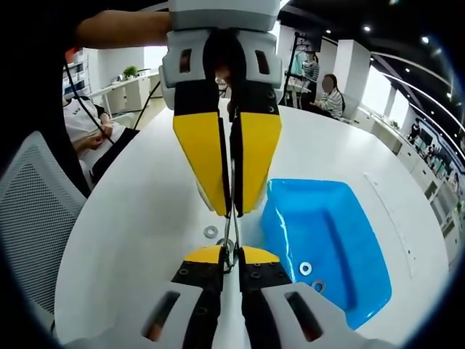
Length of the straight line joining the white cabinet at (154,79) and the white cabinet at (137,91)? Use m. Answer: 0.842
